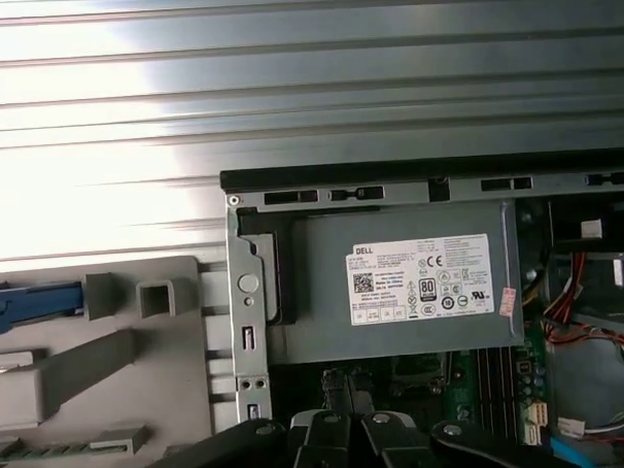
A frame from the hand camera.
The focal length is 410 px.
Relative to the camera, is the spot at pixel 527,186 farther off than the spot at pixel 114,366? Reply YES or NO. NO
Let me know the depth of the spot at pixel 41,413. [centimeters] 22.2 cm
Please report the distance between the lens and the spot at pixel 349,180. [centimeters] 20.6 cm
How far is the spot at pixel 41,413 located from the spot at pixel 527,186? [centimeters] 28.9 cm
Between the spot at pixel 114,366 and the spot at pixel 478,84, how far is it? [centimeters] 40.2 cm
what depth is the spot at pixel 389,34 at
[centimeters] 38.0 cm
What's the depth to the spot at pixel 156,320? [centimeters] 36.1 cm
